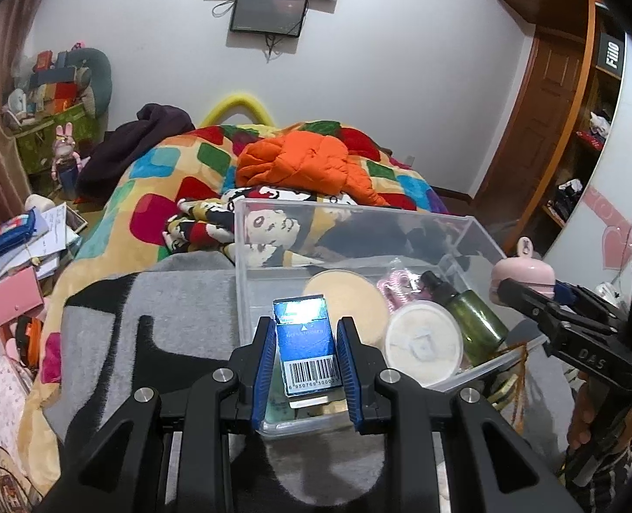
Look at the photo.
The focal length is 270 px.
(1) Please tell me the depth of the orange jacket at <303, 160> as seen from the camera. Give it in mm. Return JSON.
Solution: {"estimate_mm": 426}
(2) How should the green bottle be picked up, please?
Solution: Grip its body gently and steadily.
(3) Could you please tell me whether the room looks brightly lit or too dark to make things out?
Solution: The room is lit well enough to make things out clearly.
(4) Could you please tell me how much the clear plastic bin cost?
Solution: I'm sorry, but the photo can't tell me what the bin cost.
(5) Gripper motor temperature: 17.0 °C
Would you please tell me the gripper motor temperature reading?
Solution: The gripper motor temperature reads 17.0 °C.
